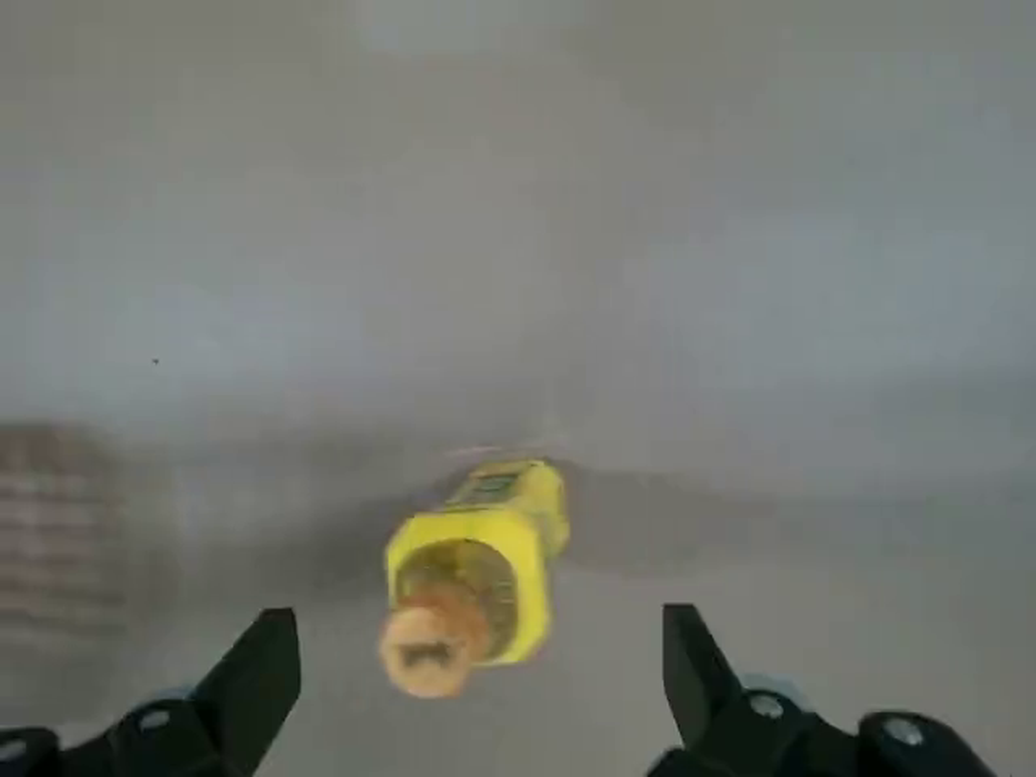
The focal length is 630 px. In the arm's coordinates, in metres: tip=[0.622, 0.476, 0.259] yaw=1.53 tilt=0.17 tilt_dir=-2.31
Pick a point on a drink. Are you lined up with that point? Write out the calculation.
Drink: pixel (478, 567)
Spot straight below the gripper: (525, 538)
Offset right in the image ~ -0.014 m
Offset up in the image ~ -0.007 m
Image right, in the arm's axes = (cos(yaw), sin(yaw)) = (cos(1.53), sin(1.53)) = (0.041, 0.999)
Image up, in the arm's axes = (-sin(yaw), cos(yaw)) = (-0.999, 0.041)
Move = offset right * image right + offset up * image up = -0.014 * (0.041, 0.999) + (-0.007) * (-0.999, 0.041) = (0.006, -0.014) m
Target = tip + move = (0.622, 0.476) + (0.006, -0.014) = (0.628, 0.462) m
Length of the move = sqrt(0.006**2 + (-0.014)**2) = 0.015 m
Lined up (within 0.02 m)? 0.015 < 0.02, so yes
